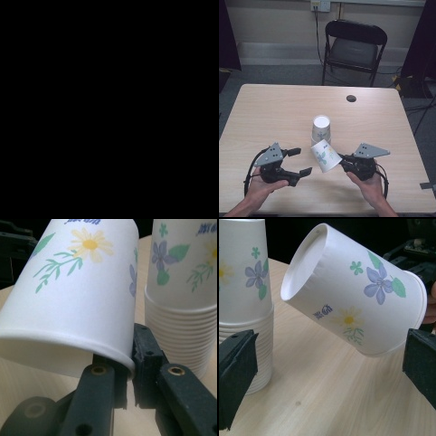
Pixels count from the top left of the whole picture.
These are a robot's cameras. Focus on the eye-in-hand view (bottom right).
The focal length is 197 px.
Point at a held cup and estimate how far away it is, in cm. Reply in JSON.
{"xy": [355, 290], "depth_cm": 13.0}
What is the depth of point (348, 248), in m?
0.13
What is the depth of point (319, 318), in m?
0.15
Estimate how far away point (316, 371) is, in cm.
27.2
